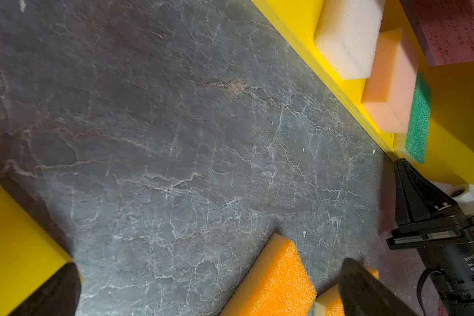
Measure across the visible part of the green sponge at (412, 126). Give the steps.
Real size ~ 12.6 cm
Endpoints: (408, 159), (420, 72)
Apparent size = sqrt((420 - 408)**2 + (159 - 72)**2) = 88 px
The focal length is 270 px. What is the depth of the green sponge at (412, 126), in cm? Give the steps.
Distance from the camera = focal length * real size / apparent size = 270 * 12.6 / 88 = 38.7 cm
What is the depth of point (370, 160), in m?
0.369
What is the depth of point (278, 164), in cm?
24.8
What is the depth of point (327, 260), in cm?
30.1
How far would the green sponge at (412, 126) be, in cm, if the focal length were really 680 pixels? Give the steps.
Distance from the camera = focal length * real size / apparent size = 680 * 12.6 / 88 = 97.4 cm
